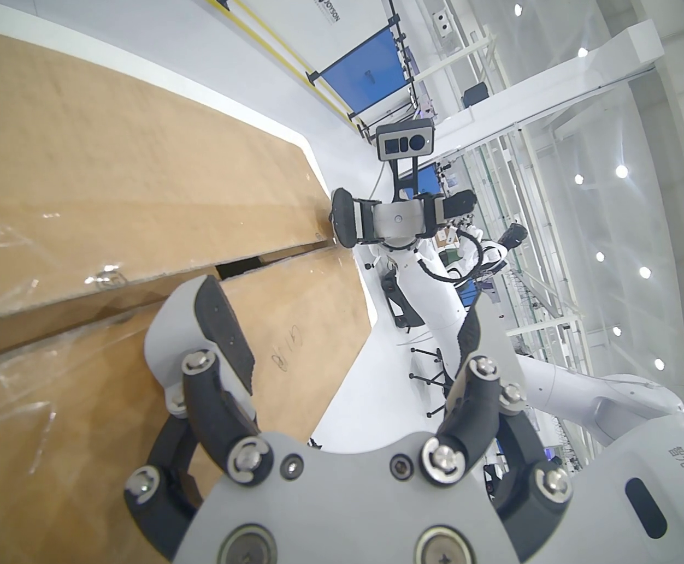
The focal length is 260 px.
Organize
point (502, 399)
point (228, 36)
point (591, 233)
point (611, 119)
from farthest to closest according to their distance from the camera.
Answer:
1. point (591, 233)
2. point (611, 119)
3. point (228, 36)
4. point (502, 399)

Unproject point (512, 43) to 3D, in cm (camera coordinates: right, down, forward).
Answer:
(317.7, -448.4, 443.7)

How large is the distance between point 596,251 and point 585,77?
11.724ft

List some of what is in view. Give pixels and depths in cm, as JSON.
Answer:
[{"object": "box", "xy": [129, 159], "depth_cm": 12.0}]

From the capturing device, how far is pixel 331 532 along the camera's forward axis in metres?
0.050

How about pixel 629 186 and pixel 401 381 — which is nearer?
pixel 401 381

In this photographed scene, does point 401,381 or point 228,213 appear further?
point 401,381

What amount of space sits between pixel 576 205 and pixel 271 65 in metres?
6.487

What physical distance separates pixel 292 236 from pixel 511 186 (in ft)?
22.581

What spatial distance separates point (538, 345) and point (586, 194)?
11.227 ft

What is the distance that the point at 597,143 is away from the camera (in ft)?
14.509

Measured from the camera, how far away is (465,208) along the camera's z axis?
0.753ft

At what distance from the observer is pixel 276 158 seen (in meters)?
0.246

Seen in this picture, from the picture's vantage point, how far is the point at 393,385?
241.7 cm

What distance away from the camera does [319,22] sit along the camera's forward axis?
2246 mm

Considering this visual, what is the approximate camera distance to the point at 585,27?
11.167 ft

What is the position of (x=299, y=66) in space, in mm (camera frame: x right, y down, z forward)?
(-460, -2307, 2725)

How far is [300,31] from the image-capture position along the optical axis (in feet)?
7.552
